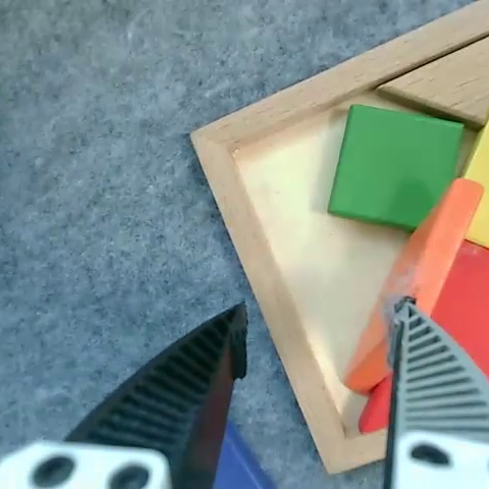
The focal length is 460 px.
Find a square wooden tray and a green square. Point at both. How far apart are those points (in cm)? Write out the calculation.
Square wooden tray: pixel (316, 265), depth ≈ 15.2 cm
Green square: pixel (397, 163), depth ≈ 14.1 cm
Gap in the image plane ≈ 4.0 cm
Depth gap = 15.2 - 14.1 = 1.1 cm
Distance = √(gap in the image plane² + depth gap²) = √(4.0² + 1.1²) = 4.1 cm
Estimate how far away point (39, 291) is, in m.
0.167
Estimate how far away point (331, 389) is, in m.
0.150
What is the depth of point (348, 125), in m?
0.143
